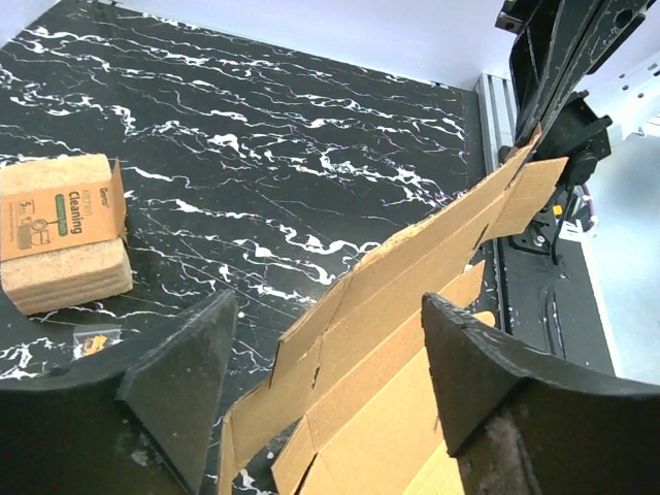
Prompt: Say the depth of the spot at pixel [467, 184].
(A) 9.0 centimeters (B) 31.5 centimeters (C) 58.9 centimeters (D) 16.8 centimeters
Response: (C) 58.9 centimeters

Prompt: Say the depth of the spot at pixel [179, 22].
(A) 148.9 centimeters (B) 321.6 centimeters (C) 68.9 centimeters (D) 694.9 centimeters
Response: (C) 68.9 centimeters

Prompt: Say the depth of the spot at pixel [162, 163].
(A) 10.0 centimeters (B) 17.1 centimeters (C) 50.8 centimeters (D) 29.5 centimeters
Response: (C) 50.8 centimeters

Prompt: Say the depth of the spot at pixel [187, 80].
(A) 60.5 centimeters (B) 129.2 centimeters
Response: (A) 60.5 centimeters

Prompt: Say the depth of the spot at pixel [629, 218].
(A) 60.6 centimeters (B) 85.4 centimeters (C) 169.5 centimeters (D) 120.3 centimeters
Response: (A) 60.6 centimeters

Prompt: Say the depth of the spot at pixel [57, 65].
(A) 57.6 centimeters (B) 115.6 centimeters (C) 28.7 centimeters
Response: (A) 57.6 centimeters

